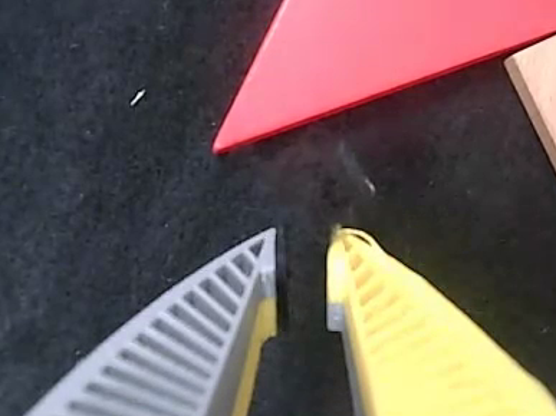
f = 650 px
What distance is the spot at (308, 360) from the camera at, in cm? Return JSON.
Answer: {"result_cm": 15.3}
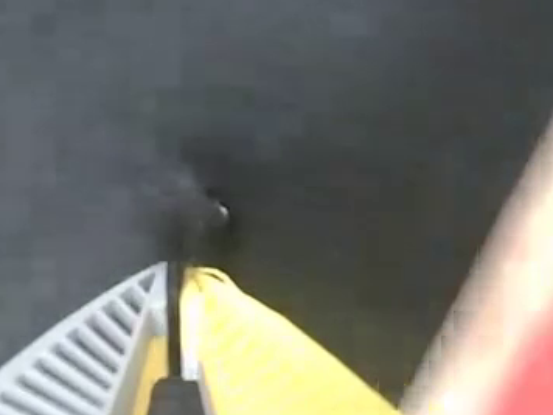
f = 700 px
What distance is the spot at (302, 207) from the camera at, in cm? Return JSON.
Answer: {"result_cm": 12.8}
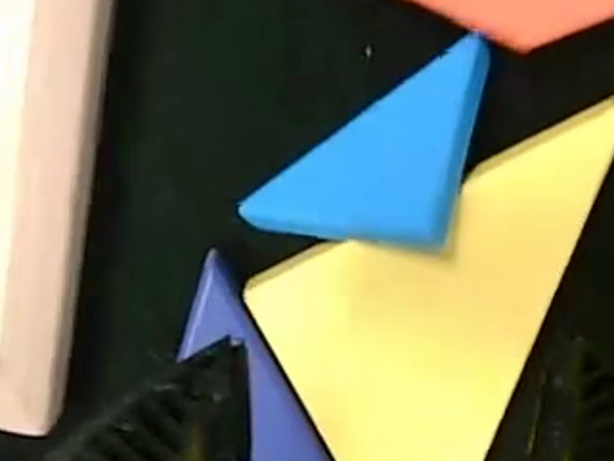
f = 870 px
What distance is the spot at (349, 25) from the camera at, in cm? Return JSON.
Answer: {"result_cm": 13.8}
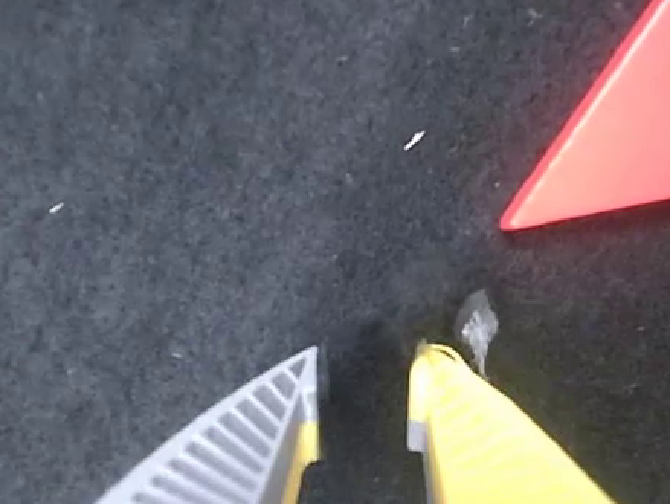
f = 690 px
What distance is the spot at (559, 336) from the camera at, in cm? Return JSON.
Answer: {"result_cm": 13.1}
